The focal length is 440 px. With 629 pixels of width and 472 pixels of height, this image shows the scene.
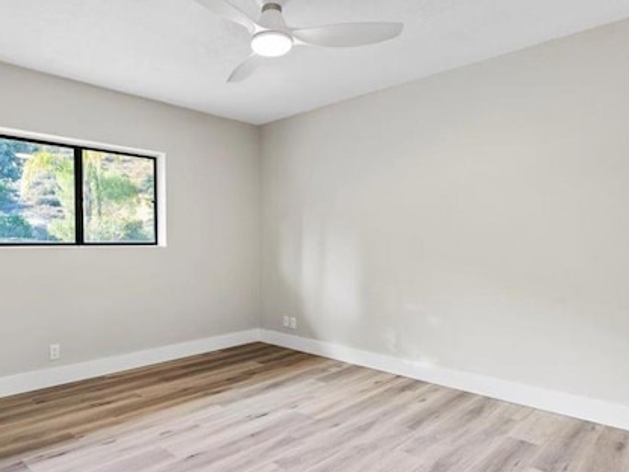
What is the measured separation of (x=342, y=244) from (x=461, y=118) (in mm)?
1505

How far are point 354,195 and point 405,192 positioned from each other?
528mm

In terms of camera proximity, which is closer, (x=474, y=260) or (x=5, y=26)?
(x=5, y=26)

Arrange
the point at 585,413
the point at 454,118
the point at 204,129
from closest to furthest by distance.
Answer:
1. the point at 585,413
2. the point at 454,118
3. the point at 204,129

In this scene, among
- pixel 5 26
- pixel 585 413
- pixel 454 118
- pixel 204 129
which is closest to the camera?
pixel 5 26

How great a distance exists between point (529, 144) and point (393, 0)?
1.47m

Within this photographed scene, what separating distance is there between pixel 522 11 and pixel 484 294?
1.90 metres

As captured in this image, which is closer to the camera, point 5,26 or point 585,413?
point 5,26

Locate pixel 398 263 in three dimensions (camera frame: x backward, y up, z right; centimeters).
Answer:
(-399, -26, 72)

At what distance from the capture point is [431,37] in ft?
10.2

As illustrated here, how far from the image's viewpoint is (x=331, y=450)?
2.48 metres

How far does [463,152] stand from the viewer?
144 inches

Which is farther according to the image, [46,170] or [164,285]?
[164,285]

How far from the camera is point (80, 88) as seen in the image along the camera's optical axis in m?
3.53

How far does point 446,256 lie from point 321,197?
142cm

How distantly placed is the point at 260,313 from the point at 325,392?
187 cm

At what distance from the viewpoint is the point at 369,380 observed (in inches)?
148

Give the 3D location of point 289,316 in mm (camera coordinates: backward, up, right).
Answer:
(-4822, -907, -297)

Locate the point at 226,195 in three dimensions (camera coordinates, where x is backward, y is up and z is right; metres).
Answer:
(-4.77, 0.44, -1.00)

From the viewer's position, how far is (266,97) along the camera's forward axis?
413 centimetres

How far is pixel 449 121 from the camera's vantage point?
3.73 metres

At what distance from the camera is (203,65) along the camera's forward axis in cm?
332

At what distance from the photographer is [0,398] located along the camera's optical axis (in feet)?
9.67
